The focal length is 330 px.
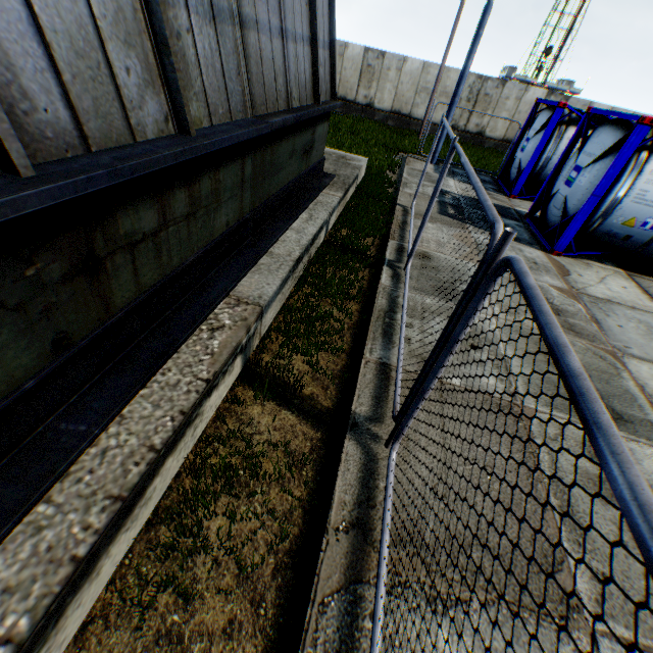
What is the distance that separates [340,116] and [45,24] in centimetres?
2033

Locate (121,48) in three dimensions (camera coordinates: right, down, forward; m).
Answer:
(-1.34, -1.81, 2.13)

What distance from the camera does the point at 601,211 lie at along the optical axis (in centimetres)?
751

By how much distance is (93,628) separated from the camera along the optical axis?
2.01 meters

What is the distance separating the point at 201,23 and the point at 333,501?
423 centimetres

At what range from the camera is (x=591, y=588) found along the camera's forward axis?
2543 millimetres

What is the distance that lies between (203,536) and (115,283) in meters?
2.04

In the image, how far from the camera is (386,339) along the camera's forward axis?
174 inches

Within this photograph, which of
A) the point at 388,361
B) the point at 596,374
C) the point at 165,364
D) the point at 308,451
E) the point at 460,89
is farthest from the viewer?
the point at 460,89

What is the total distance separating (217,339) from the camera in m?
3.13

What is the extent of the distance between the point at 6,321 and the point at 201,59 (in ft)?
8.77

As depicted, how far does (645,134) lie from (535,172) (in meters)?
5.53

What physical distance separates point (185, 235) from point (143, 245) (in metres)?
0.60

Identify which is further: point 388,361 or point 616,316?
point 616,316

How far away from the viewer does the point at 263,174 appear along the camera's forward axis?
4.67 m

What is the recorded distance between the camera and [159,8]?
2250mm

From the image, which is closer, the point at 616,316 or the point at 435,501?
the point at 435,501

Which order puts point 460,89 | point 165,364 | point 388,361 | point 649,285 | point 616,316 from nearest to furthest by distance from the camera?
1. point 165,364
2. point 388,361
3. point 616,316
4. point 649,285
5. point 460,89

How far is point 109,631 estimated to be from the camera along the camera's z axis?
2014 mm

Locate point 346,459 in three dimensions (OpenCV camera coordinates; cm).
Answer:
(18, 121, 298)

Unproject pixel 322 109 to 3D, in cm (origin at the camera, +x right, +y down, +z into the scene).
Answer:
(-6, -388, 584)

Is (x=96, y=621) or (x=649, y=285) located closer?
(x=96, y=621)

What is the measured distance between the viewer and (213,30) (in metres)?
3.02
